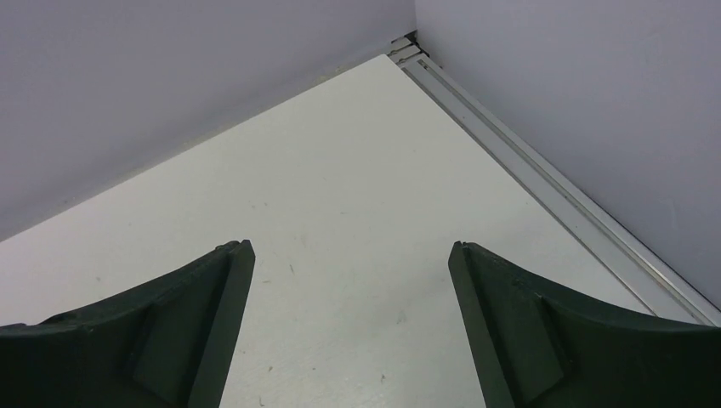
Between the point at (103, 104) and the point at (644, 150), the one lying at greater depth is the point at (103, 104).
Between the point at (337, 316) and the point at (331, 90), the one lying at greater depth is the point at (331, 90).
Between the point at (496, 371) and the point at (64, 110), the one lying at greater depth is the point at (64, 110).
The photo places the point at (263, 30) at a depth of 53.0 centimeters.
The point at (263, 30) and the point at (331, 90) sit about 12.7 centimeters from each other.
